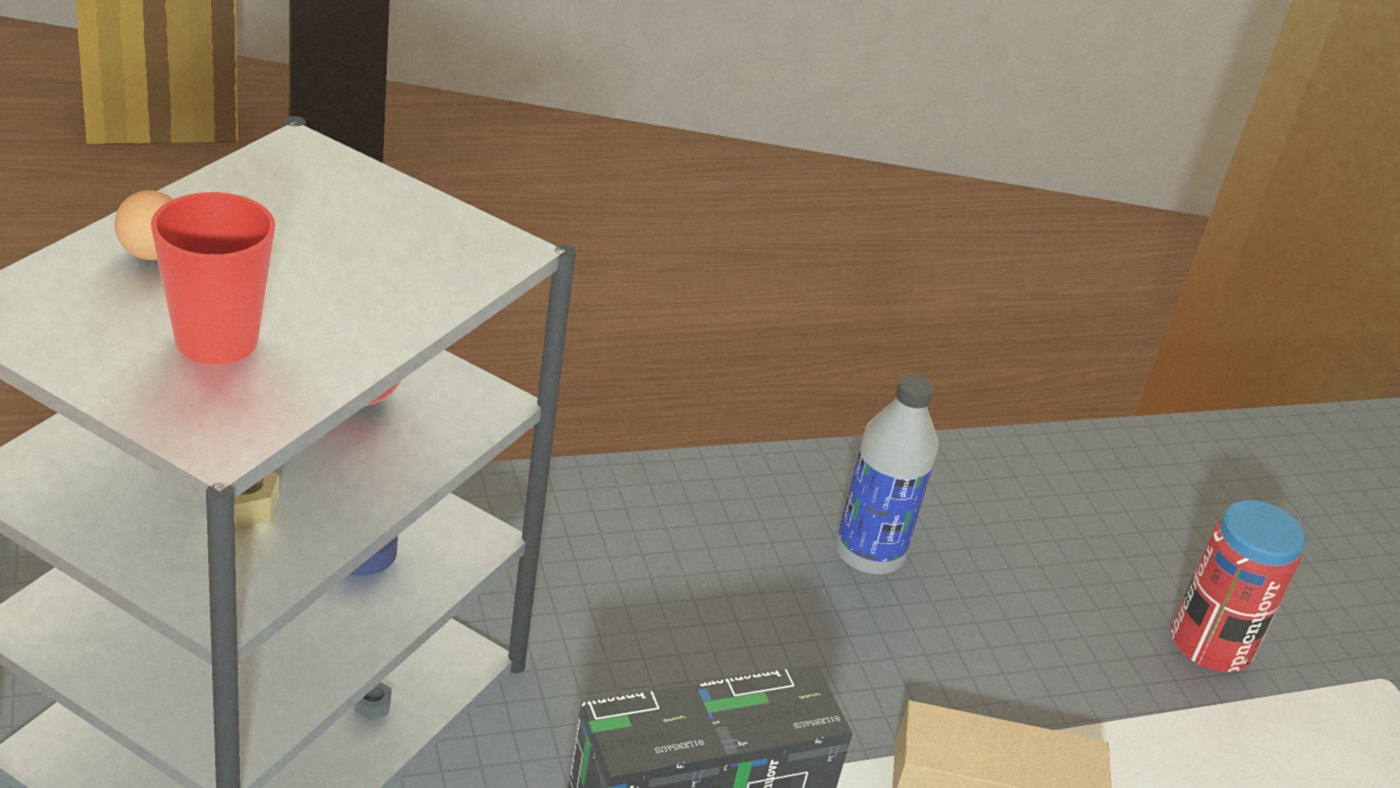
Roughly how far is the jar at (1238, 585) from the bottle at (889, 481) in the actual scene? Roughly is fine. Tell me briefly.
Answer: About 1 ft apart.
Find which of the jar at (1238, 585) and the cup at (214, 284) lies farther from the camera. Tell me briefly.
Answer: The jar lies farther out.
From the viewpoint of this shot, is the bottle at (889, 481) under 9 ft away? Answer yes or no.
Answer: Yes.
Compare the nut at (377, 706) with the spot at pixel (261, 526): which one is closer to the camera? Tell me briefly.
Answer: The spot at pixel (261, 526) is in front.
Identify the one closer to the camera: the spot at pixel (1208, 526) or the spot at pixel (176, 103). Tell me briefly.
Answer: The spot at pixel (1208, 526) is closest.
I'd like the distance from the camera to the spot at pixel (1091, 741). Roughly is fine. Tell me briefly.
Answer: It's about 4 ft away.
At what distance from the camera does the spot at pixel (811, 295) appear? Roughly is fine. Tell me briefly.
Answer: I'd estimate 11 ft.
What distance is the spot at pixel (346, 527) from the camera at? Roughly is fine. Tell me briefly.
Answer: It's roughly 4 ft from the lens.
